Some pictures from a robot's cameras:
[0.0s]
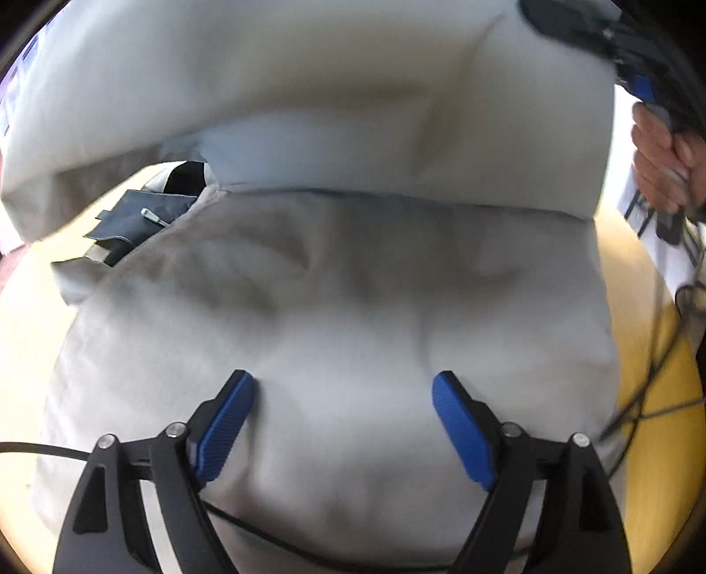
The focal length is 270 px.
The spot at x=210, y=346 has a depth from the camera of 14.3 cm.
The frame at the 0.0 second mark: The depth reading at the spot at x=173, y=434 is 7.1 cm.
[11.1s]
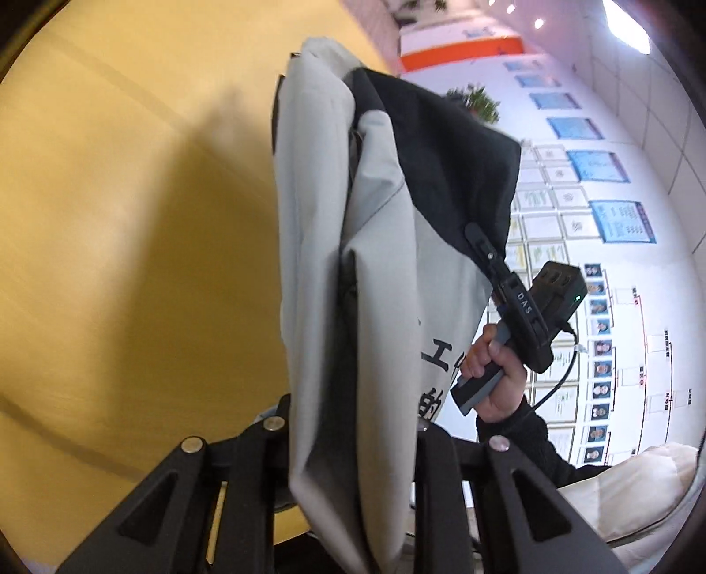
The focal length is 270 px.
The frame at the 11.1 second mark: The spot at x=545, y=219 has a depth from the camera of 153.5 cm.
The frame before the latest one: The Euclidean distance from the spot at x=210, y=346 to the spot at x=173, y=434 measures 7.7 cm.
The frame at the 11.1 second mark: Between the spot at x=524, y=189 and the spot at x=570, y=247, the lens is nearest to the spot at x=570, y=247.
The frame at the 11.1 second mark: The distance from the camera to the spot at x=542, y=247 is 149.2 cm.
